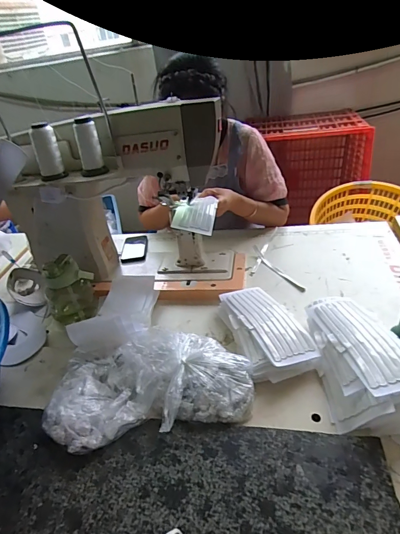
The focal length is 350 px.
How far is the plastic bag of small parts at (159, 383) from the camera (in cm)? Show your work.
Endpoints: (41, 420), (252, 378)
Real size ≈ 41.0 cm
Apparent size = sqrt((252 - 41)^2 + (420 - 378)^2) = 215 px
Distance = focal length * real size / apparent size = 350 * 41.0 / 215 = 66.7 cm
